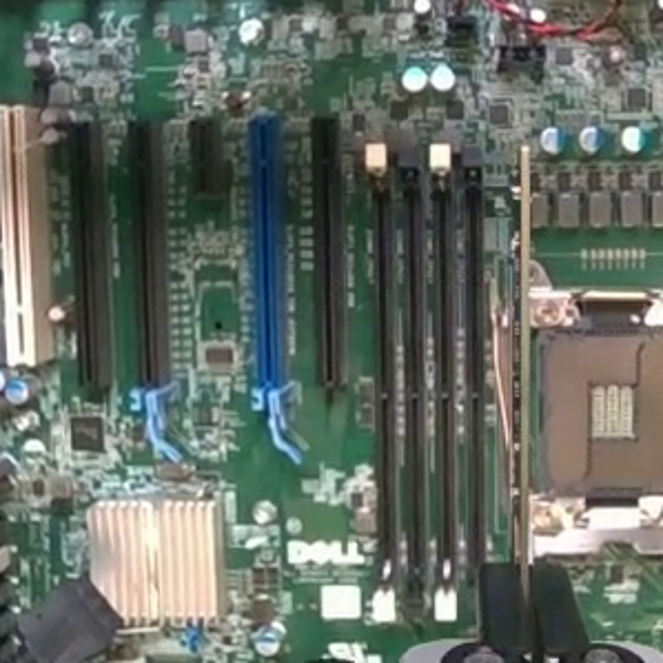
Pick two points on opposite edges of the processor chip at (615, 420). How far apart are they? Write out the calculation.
True size: about 5.7 cm
Endpoints: (615, 333), (615, 495)
Size in the image = 495 - 333 = 162 px
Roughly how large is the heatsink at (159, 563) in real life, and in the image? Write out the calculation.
True size: about 4.7 cm
Endpoints: (89, 563), (222, 563)
Size in the image = 222 - 89 = 133 px
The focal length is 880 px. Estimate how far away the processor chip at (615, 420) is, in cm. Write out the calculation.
Depth = focal length * true size / size in the image = 880 * 5.7 / 162 = 31.0 cm
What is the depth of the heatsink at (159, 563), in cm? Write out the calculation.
Depth = focal length * true size / size in the image = 880 * 4.7 / 133 = 31.1 cm
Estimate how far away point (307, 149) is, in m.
0.300
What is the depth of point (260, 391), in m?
0.293
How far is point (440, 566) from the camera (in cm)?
30.4
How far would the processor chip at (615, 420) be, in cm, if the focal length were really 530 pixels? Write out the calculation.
Depth = focal length * true size / size in the image = 530 * 5.7 / 162 = 18.6 cm
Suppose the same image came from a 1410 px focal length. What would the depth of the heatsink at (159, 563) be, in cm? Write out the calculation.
Depth = focal length * true size / size in the image = 1410 * 4.7 / 133 = 49.8 cm
